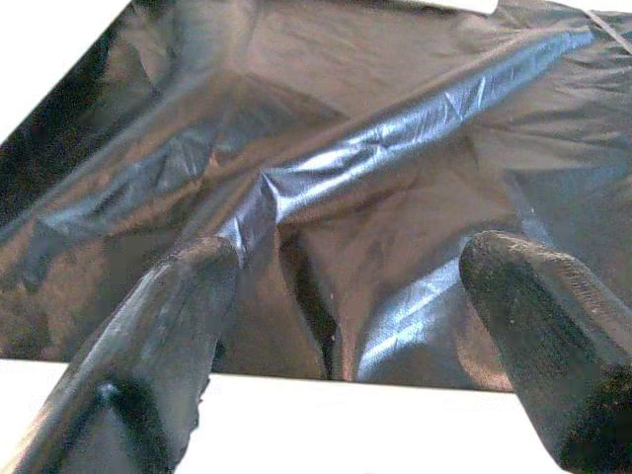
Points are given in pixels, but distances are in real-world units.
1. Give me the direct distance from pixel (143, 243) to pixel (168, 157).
About 0.062 meters, straight-line.
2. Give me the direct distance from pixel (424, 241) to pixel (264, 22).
About 0.287 meters, straight-line.
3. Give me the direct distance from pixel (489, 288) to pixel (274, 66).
About 0.281 meters, straight-line.
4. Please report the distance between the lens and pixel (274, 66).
Maybe 0.319 meters.
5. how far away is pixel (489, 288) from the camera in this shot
Close to 0.090 meters.
